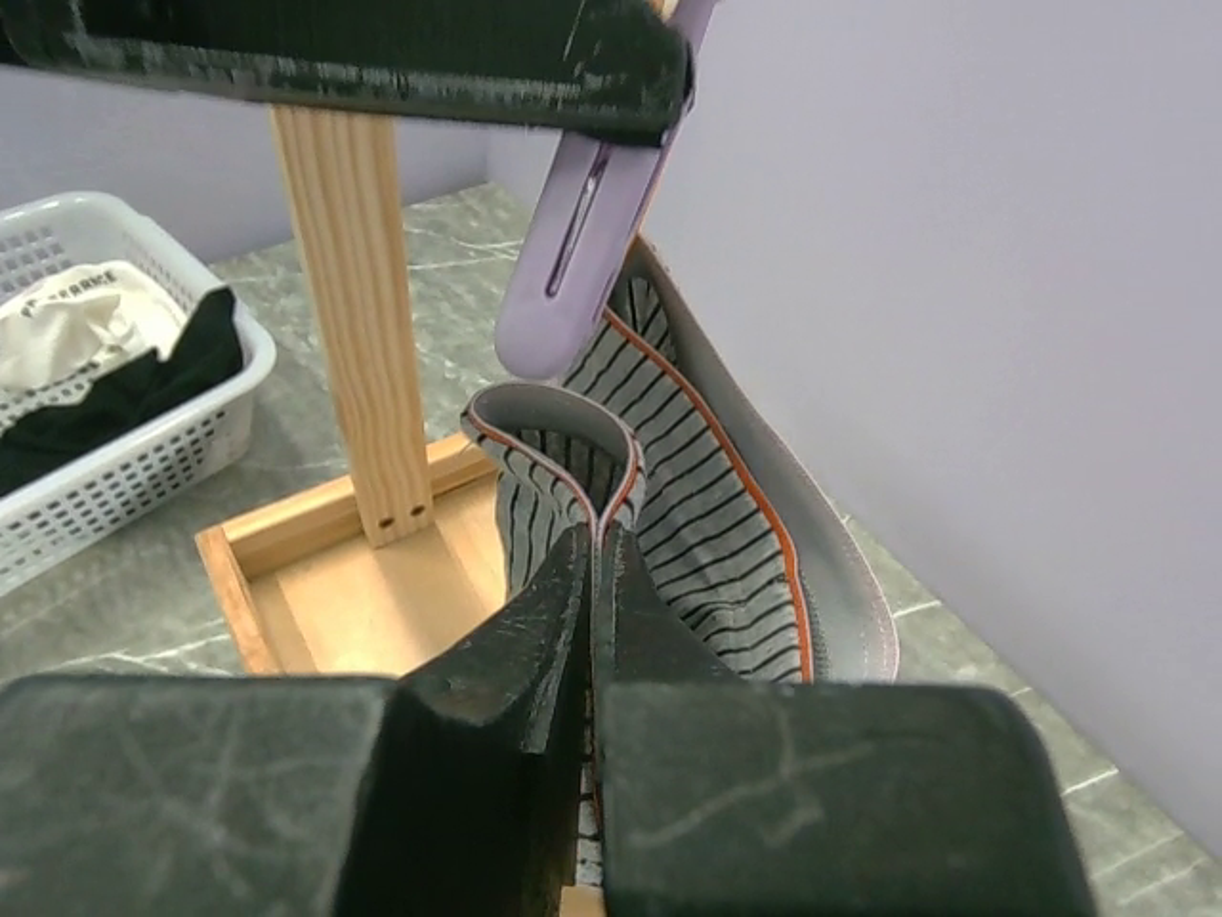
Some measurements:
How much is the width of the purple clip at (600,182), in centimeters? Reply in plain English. The estimated width of the purple clip at (600,182) is 1.6 cm.
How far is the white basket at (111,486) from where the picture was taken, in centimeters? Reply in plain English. Measured from the camera, the white basket at (111,486) is 46.2 cm away.
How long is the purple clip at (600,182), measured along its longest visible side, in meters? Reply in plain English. At full length, the purple clip at (600,182) measures close to 0.041 m.
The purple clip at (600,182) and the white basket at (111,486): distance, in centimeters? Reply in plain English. The distance from the purple clip at (600,182) to the white basket at (111,486) is 46.9 cm.
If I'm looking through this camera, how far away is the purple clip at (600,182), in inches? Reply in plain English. The camera sees the purple clip at (600,182) at a depth of 4.7 in.
